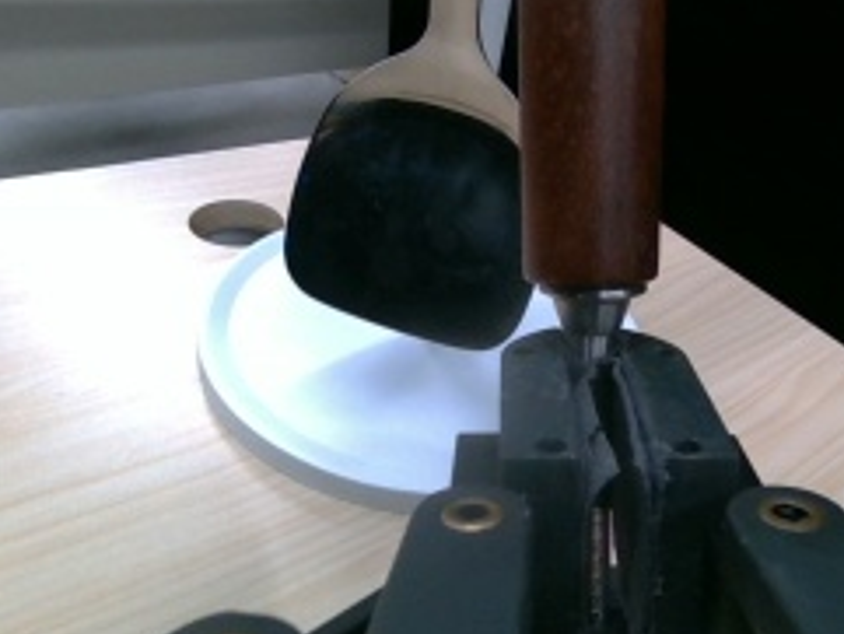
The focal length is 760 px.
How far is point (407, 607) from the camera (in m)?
0.060
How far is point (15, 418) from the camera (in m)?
0.284
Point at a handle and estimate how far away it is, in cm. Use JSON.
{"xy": [590, 103], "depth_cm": 9.6}
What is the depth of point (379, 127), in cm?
25.3
